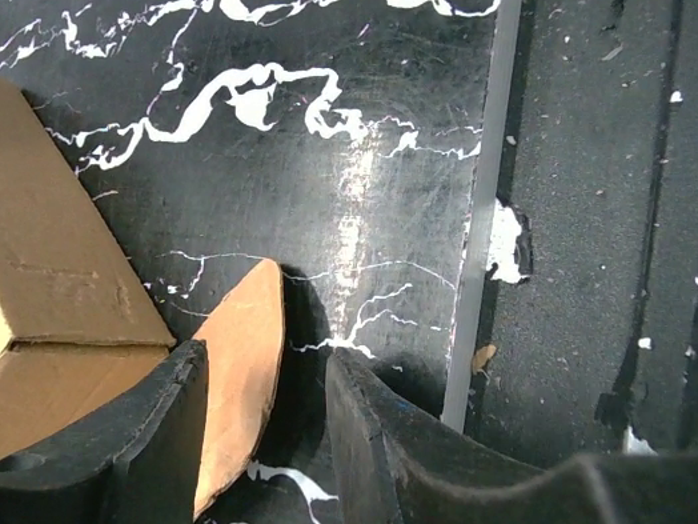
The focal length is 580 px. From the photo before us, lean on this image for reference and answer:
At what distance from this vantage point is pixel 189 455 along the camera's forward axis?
11.0 centimetres

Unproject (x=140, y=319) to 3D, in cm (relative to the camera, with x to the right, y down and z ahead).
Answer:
(-7.1, 1.9, 18.9)

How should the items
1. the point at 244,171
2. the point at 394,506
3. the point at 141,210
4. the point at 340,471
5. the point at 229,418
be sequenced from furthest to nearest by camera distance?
the point at 141,210
the point at 244,171
the point at 229,418
the point at 340,471
the point at 394,506

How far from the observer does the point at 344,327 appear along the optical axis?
0.164 meters

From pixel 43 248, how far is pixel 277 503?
0.368 ft

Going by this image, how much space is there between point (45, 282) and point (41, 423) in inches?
1.76

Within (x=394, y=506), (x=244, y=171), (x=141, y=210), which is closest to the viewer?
(x=394, y=506)

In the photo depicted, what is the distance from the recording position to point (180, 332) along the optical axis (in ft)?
0.642

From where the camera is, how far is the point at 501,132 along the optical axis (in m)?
0.161

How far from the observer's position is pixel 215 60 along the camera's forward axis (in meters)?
0.207

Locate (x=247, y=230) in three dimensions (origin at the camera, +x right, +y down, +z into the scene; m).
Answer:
(-0.034, -0.010, 0.188)

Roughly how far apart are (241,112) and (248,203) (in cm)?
3.3

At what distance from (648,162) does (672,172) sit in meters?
0.012

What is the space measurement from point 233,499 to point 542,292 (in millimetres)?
109

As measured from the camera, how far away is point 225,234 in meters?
0.192

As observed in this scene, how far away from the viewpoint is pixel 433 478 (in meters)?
0.063

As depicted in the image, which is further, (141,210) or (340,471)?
(141,210)

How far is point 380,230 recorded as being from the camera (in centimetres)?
16.4

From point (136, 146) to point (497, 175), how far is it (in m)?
0.139

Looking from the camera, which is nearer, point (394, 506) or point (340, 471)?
point (394, 506)

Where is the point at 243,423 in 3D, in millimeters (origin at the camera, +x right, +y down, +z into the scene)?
(-31, 47, 164)

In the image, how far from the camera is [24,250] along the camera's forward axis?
0.174m

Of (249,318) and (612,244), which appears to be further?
(249,318)
